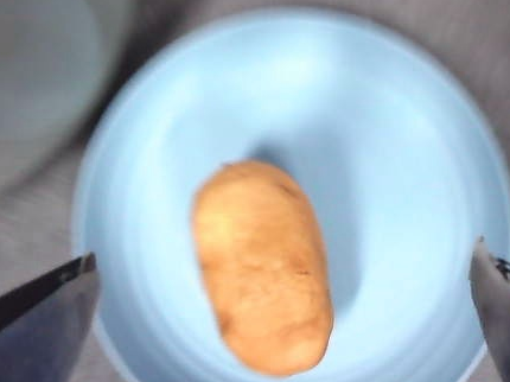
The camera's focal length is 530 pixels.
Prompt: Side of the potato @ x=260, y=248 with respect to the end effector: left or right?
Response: left

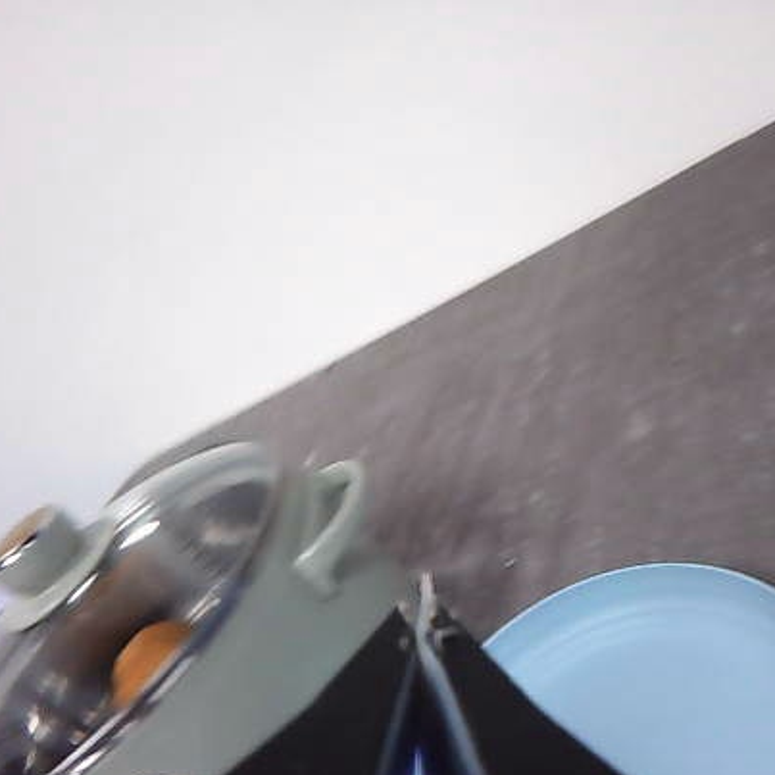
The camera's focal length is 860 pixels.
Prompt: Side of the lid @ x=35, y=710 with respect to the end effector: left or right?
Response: left

